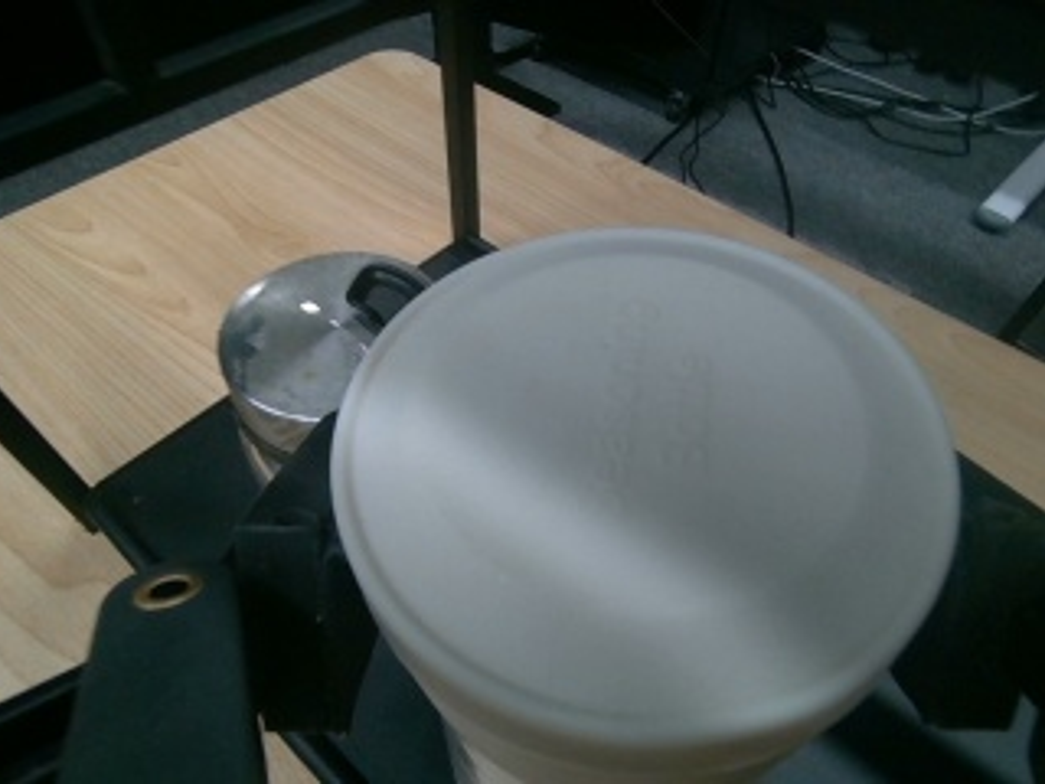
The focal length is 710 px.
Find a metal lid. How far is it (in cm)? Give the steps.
Pixel: (289, 334)
Endpoints: (238, 419), (360, 253)
Span in pixels = sqrt((360 - 238)^2 + (419 - 253)^2) = 206 px
True span: about 5.0 cm
Distance from the camera = focal length * true span / span in pixels = 710 * 5.0 / 206 = 17.2 cm
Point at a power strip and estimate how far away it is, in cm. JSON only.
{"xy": [1040, 155], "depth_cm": 167.6}
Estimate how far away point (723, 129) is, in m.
1.760
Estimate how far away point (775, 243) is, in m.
0.379
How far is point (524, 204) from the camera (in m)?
0.391
